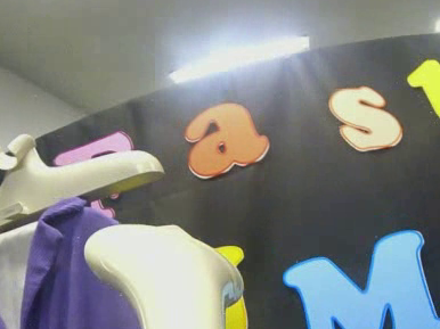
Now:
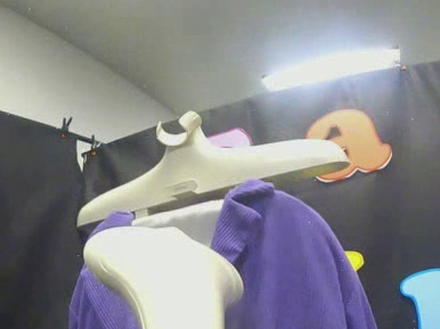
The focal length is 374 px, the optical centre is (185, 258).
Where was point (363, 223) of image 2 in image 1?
[244, 217]
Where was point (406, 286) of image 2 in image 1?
[289, 277]
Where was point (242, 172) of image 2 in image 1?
[62, 191]
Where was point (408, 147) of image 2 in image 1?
[287, 137]
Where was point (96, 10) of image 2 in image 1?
[0, 18]
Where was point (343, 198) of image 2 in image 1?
[224, 193]
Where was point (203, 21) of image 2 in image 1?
[106, 21]
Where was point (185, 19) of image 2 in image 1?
[87, 21]
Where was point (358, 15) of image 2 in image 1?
[264, 6]
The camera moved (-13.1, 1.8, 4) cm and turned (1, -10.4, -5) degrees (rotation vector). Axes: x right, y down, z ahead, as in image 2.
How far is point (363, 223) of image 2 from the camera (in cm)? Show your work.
Same point in image 1: (244, 217)
Lens distortion: too large to triangulate
Estimated depth ≈ 88.2 cm
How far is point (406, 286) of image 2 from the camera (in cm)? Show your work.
Same point in image 1: (289, 277)
Lens distortion: too large to triangulate
Estimated depth ≈ 78.8 cm
